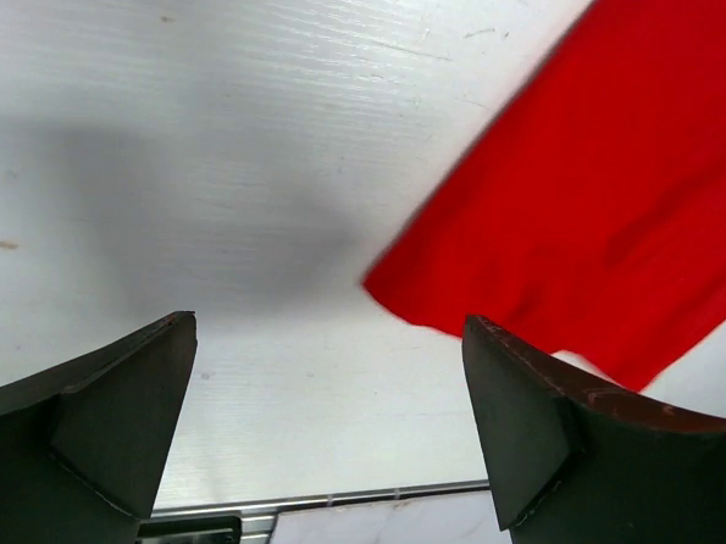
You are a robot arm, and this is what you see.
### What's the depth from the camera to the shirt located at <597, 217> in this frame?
23.0 cm

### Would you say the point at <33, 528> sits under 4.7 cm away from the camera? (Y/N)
N

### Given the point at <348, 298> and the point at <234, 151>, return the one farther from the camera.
the point at <348, 298>

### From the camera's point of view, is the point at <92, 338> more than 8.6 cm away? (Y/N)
Y

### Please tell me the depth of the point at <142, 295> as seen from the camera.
19.8 cm

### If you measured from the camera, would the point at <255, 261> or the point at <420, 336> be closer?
the point at <255, 261>

